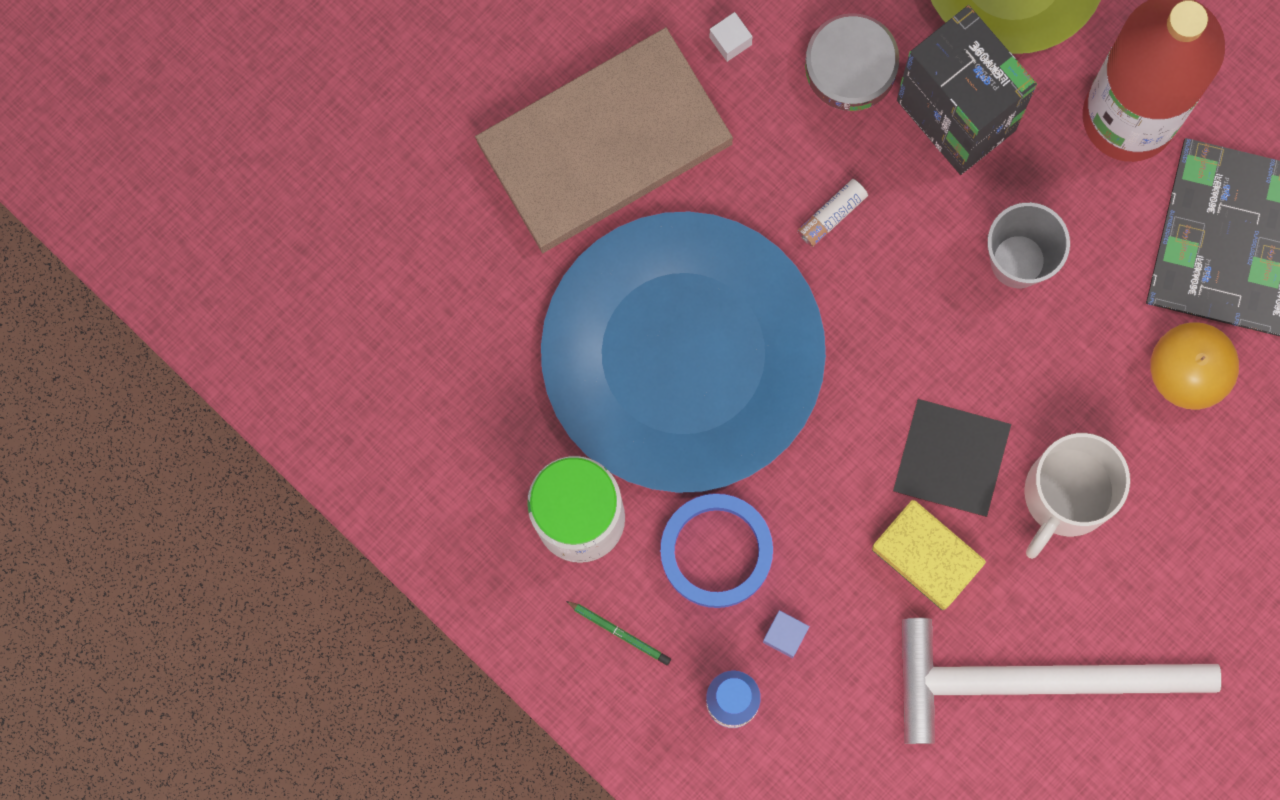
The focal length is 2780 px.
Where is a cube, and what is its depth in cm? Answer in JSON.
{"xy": [730, 36], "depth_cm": 254.6}
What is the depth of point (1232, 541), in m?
2.495
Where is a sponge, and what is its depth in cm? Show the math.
Location: (928, 555)
Edge pixels: (892, 524), (964, 586)
Apparent size = sqrt((964 - 892)^2 + (586 - 524)^2) = 95 px
Physical size ≈ 8.4 cm
Distance from the camera = focal length * physical size / apparent size = 2780 * 8.4 / 95 = 245.8 cm
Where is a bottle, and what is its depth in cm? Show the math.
Location: (733, 699)
Edge pixels: (706, 699), (760, 699)
Apparent size = 760 - 706 = 54 px
Physical size ≈ 4.6 cm
Distance from the camera = focal length * physical size / apparent size = 2780 * 4.6 / 54 = 236.8 cm
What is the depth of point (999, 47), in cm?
239.6
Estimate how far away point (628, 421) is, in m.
2.517
